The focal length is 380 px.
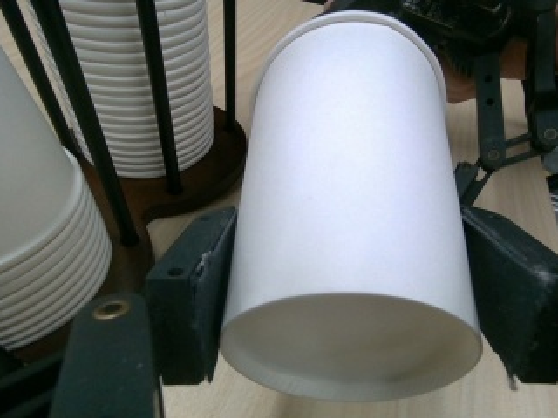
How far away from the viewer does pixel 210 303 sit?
7.6 centimetres

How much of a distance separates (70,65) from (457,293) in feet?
0.412

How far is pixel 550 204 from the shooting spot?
0.784ft

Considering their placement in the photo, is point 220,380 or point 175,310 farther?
point 220,380

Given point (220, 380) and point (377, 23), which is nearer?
point (377, 23)

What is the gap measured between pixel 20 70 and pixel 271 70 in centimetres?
28.1

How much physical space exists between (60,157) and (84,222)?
0.025 m

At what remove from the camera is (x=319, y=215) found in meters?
0.070

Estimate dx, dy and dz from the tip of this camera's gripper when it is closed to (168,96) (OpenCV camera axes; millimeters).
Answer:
(-67, -56, 56)

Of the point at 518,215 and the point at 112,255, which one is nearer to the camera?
the point at 112,255

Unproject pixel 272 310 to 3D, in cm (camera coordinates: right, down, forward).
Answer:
(-0.1, 1.8, 6.8)

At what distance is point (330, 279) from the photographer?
62mm

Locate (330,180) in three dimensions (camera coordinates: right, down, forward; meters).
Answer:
(0.010, -0.006, 0.073)

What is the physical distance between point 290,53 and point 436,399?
5.69 inches

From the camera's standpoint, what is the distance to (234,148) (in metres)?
0.237

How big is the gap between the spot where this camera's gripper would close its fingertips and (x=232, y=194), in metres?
0.123

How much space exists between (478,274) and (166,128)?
14.4 cm

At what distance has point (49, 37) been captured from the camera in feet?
0.376

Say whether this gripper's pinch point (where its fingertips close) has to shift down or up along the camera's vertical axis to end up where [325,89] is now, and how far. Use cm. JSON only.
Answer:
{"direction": "up", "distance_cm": 3.5}

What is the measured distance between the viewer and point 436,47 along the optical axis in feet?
0.583

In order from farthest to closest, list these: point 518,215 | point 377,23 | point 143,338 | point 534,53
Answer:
point 518,215
point 534,53
point 377,23
point 143,338

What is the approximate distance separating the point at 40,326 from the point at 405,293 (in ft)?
0.455

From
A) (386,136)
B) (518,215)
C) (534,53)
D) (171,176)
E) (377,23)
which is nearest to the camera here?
(386,136)

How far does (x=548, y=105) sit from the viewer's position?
0.141m

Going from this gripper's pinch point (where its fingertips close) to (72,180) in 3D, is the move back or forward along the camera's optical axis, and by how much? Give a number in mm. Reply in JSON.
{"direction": "forward", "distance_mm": 30}

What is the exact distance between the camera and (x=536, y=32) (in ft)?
0.471

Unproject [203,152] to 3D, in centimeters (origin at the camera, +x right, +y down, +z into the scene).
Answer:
(-4.4, -3.3, 22.6)
